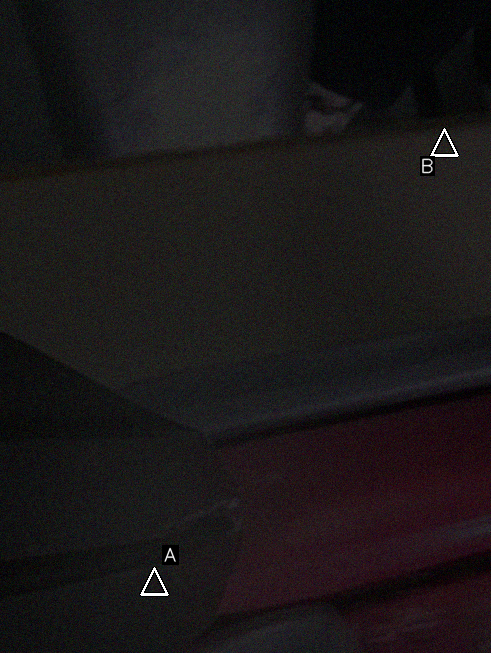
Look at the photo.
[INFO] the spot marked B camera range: 16.5 centimeters
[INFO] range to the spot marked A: 7.2 centimeters
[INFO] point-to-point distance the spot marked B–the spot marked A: 11.5 centimeters
